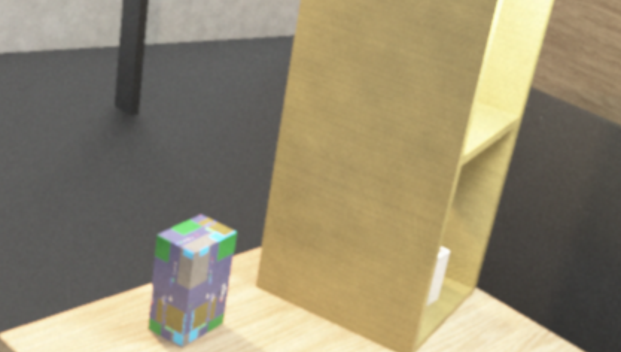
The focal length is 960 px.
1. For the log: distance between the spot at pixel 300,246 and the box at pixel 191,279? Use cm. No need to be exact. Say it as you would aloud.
Twenty-one centimetres
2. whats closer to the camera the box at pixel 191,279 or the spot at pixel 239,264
The box at pixel 191,279
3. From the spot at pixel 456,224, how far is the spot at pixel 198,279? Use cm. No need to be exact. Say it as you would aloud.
Forty-eight centimetres
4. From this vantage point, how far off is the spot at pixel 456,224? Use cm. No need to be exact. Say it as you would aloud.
One hundred fifty-seven centimetres
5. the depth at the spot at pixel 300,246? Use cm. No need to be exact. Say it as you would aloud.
One hundred forty-five centimetres
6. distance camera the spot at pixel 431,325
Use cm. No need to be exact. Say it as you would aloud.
One hundred forty-seven centimetres
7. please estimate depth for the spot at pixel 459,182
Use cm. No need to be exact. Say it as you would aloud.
One hundred fifty-five centimetres
